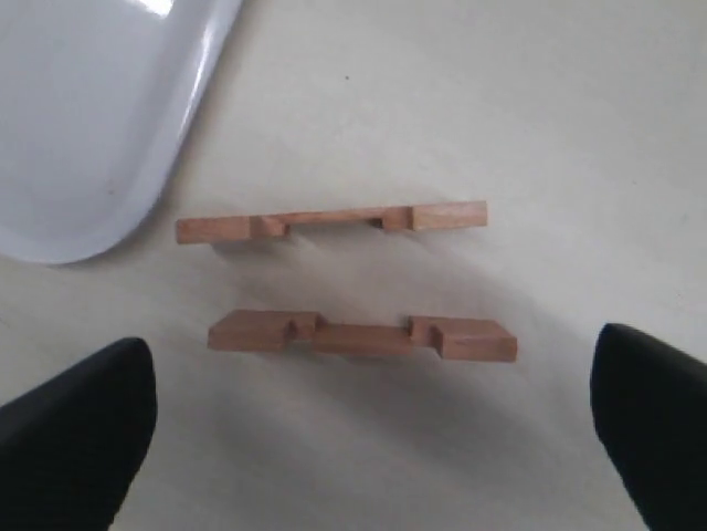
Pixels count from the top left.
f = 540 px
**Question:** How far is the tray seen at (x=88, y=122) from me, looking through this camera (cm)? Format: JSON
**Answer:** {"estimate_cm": 15}

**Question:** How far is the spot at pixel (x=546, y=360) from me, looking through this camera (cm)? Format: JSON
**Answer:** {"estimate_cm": 16}

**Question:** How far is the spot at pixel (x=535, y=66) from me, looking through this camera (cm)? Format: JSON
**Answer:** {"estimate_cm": 15}

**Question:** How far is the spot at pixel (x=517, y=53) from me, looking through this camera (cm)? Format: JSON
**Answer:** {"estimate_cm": 15}

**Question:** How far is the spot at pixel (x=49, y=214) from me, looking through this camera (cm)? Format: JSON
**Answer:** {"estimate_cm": 15}

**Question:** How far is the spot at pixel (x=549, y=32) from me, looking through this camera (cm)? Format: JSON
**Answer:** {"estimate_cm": 15}

